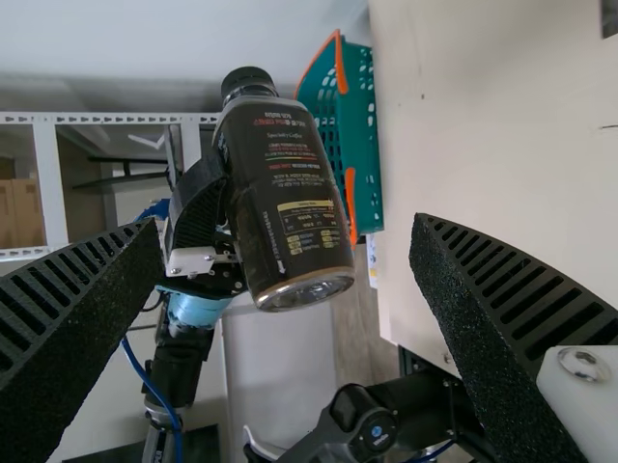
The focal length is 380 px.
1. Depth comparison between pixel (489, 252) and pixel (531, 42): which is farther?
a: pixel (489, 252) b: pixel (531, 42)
b
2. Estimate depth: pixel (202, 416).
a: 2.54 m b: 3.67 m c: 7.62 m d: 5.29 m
a
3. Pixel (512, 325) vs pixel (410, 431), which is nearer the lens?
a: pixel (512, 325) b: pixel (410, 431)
a
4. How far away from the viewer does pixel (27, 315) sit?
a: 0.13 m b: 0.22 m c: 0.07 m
c
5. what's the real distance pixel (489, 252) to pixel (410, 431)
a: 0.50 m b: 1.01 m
a
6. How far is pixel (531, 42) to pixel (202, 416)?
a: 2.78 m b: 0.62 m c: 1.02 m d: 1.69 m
a
